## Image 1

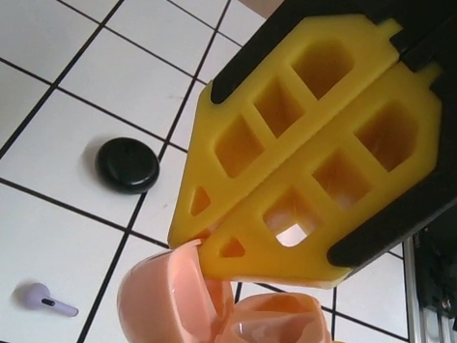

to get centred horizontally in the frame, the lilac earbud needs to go right.
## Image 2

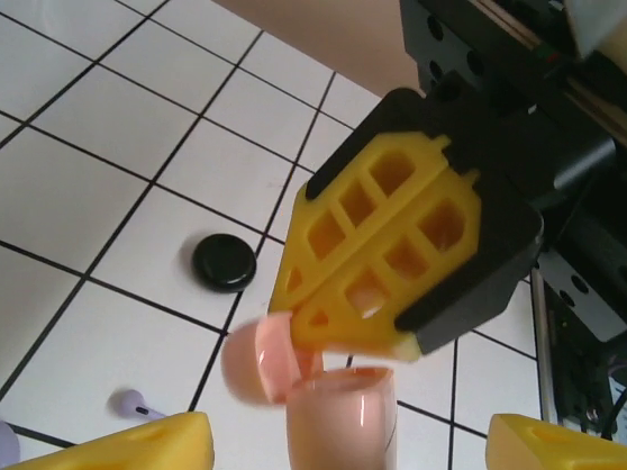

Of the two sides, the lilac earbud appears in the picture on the left.
